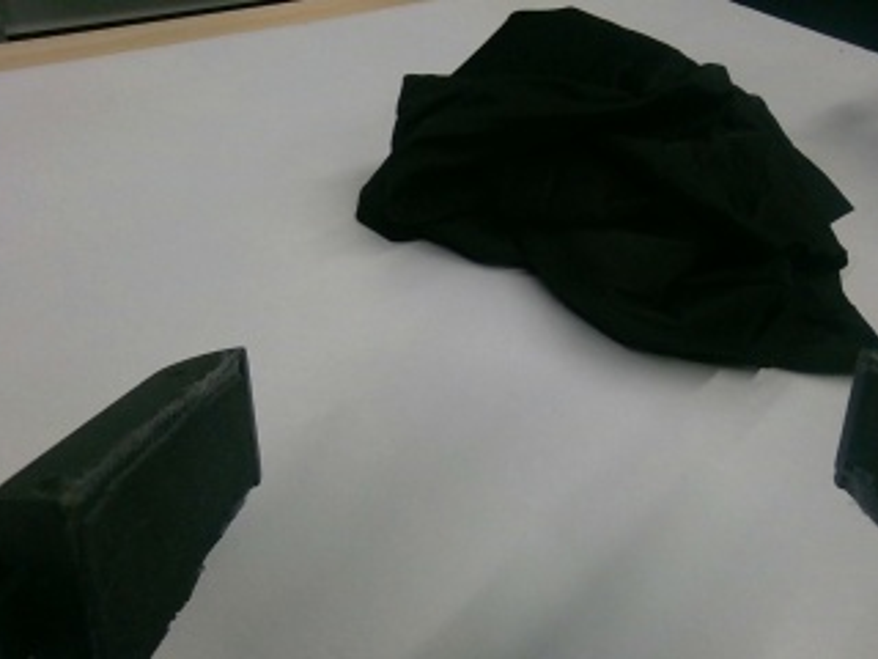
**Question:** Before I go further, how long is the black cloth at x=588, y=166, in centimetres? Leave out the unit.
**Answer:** 17.5

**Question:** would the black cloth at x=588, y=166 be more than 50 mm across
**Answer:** Yes.

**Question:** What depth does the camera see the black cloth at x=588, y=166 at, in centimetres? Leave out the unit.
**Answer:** 22.1

